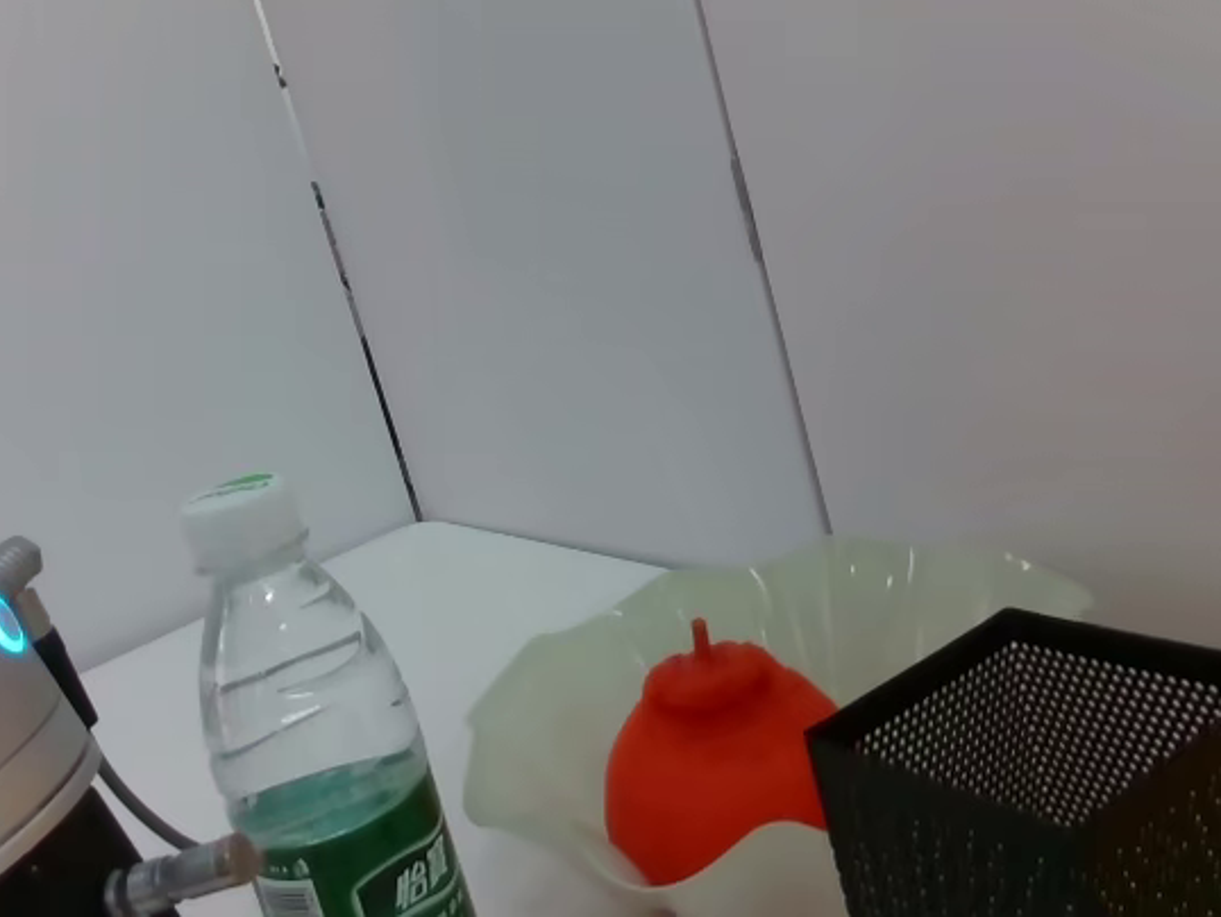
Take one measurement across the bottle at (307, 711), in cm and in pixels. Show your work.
True span ≈ 5.9 cm
Opposite edges: (204, 742), (404, 683)
Span in the image = √((404 − 204)² + (742 − 683)²) = 209 px
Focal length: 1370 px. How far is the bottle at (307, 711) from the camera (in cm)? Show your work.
Depth = focal length × true span ÷ span in the image = 1370 × 5.9 ÷ 209 = 38.7 cm
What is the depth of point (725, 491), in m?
0.684
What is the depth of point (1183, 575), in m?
0.488
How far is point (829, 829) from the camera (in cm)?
31.0
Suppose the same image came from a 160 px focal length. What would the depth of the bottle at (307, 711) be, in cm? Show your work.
Depth = focal length × true span ÷ span in the image = 160 × 5.9 ÷ 209 = 4.5 cm
